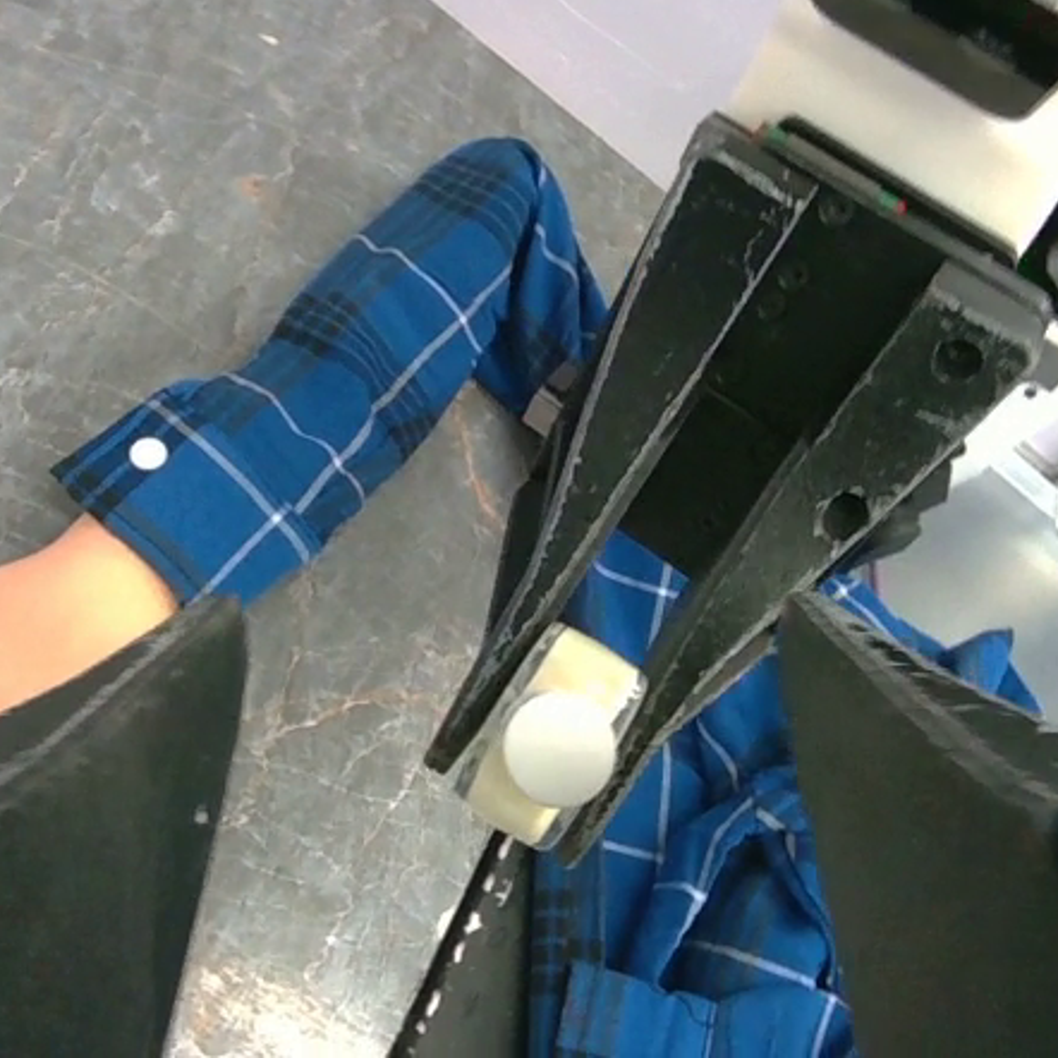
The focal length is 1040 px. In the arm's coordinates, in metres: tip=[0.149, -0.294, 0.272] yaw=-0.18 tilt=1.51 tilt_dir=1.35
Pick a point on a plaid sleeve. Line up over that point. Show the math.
Plaid sleeve: at (331, 388)
Spot straight below the gripper: (152, 957)
Offset right in the image ≈ 0.023 m
Offset up in the image ≈ 0.215 m
Image right, in the arm's axes = (cos(yaw), sin(yaw)) = (cos(-0.18), sin(-0.18)) = (0.984, -0.179)
Image up, in the arm's axes = (-sin(yaw), cos(yaw)) = (0.179, 0.984)
Move = offset right × image right + offset up × image up = 0.023 × (0.984, -0.179) + 0.215 × (0.179, 0.984) = (0.061, 0.207) m
New position = tip + move = (0.149, -0.294) + (0.061, 0.207) = (0.210, -0.087) m
Distance to move = √(0.061² + 0.207²) = 0.216 m
Lined up before the move (within 0.02 m)? 0.216 ≥ 0.02, so no
